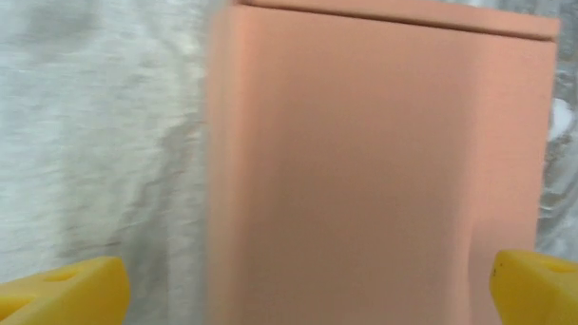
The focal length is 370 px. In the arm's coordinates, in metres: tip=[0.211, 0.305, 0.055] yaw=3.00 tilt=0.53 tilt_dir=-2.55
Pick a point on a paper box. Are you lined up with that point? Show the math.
Paper box: pixel (380, 178)
Spot straight below the gripper: (309, 270)
Offset right in the image ≈ 0.019 m
Offset up in the image ≈ 0.022 m
Image right, in the arm's axes = (cos(yaw), sin(yaw)) = (cos(3.00), sin(3.00)) = (-0.990, 0.141)
Image up, in the arm's axes = (-sin(yaw), cos(yaw)) = (-0.141, -0.990)
Move = offset right × image right + offset up × image up = 0.019 × (-0.990, 0.141) + 0.022 × (-0.141, -0.990) = (-0.022, -0.019) m
New position = tip + move = (0.211, 0.305) + (-0.022, -0.019) = (0.189, 0.286) m
Length of the move = √((-0.022)² + (-0.019)²) = 0.029 m
Lined up (within 0.02 m)? 0.029 ≥ 0.02, so no
